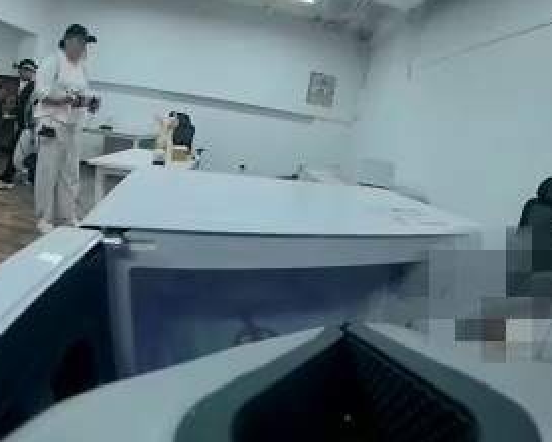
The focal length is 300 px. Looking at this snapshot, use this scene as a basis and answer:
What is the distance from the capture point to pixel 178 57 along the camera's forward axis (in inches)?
171.28

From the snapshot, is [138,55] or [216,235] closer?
[216,235]

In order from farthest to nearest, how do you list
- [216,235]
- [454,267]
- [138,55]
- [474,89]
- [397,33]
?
1. [138,55]
2. [397,33]
3. [474,89]
4. [454,267]
5. [216,235]

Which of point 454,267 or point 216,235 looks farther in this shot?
point 454,267

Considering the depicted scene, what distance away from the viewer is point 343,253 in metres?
0.255

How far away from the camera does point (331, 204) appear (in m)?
0.353

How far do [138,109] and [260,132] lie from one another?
6.614 ft

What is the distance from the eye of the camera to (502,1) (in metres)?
1.595

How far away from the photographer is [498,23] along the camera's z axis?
167.1 cm

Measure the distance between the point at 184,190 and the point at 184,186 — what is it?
0.019 meters

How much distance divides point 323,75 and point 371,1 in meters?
1.481

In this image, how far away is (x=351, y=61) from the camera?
4.597 m

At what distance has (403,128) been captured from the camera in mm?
3164

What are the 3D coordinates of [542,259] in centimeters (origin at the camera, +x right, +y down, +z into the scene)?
(127.4, 22.8, 114.7)

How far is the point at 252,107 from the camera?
15.580 ft

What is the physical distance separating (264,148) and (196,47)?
1.952 metres

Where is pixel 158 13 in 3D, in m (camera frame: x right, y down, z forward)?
(-1.970, -3.161, 4.099)

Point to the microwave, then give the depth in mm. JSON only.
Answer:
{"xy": [264, 214], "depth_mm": 273}
